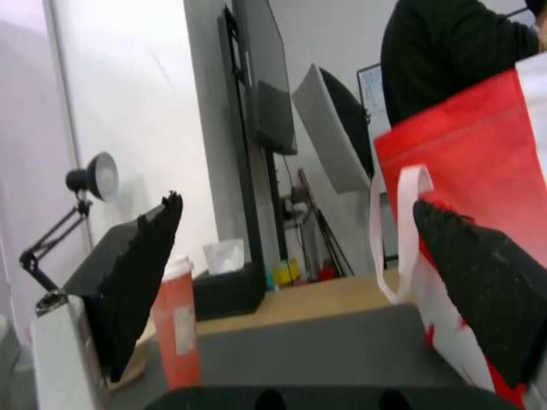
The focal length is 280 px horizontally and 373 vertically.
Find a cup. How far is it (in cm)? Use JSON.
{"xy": [174, 315], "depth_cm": 47.1}
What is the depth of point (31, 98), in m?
1.08
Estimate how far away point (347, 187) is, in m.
2.09
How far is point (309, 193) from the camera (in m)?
2.87
